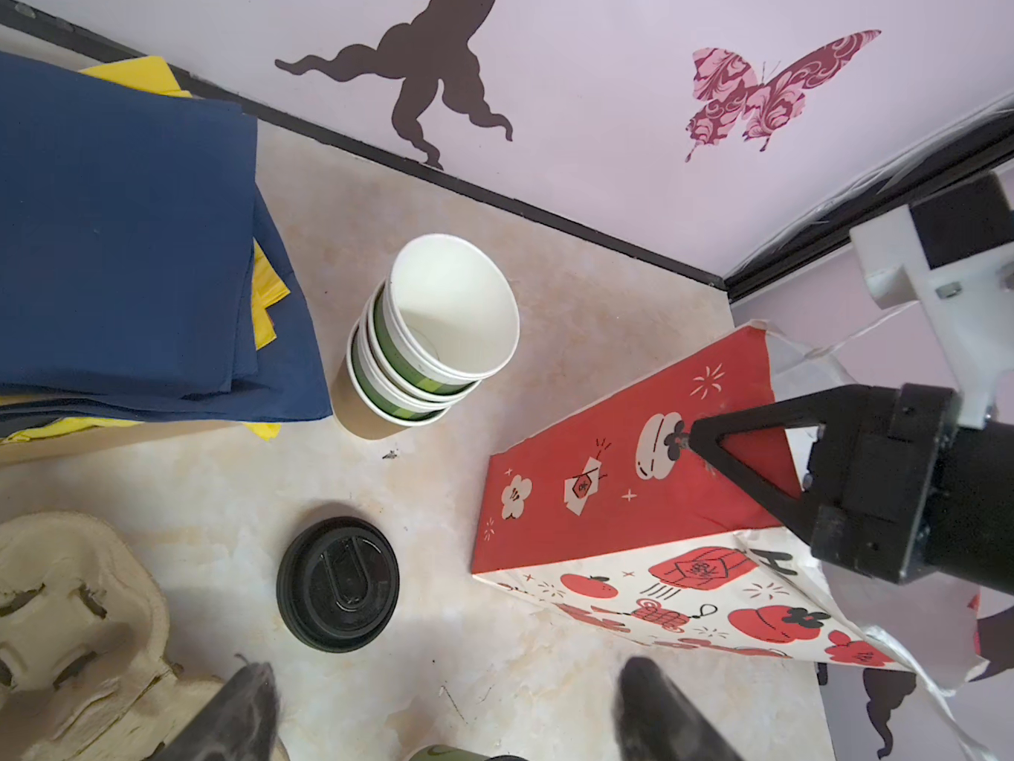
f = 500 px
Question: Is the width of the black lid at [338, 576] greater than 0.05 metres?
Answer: yes

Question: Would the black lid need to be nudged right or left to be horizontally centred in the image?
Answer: right

